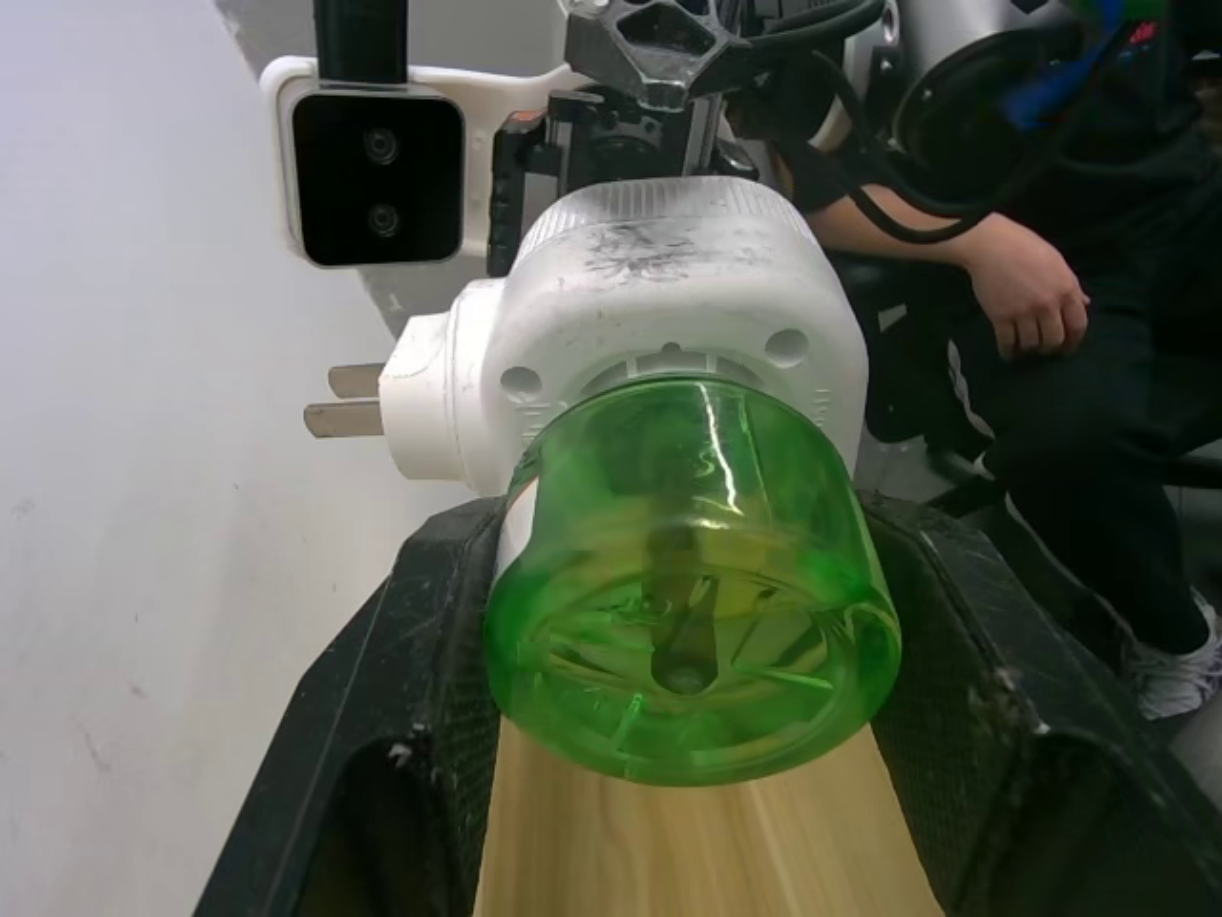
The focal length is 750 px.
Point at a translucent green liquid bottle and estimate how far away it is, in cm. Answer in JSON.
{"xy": [694, 631], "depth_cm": 7.2}
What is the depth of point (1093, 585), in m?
0.88
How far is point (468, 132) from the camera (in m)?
0.18
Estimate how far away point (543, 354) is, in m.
0.10
